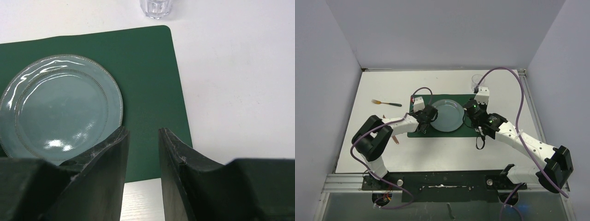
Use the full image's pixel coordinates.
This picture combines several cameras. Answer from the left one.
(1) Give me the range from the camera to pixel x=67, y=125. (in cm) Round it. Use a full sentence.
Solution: Pixel x=67, y=125 has a depth from the camera of 32cm.
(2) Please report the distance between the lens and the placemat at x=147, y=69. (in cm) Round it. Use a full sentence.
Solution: The placemat at x=147, y=69 lies at roughly 36cm from the camera.
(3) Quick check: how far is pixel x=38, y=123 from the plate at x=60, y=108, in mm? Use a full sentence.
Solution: The Euclidean distance from pixel x=38, y=123 to the plate at x=60, y=108 measures 46mm.
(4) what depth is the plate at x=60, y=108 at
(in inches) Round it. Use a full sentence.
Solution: The plate at x=60, y=108 is at a depth of 13in.
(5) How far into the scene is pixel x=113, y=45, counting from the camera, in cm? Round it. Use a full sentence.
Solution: In this image, the depth of pixel x=113, y=45 is roughly 37cm.
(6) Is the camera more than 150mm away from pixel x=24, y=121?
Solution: Yes
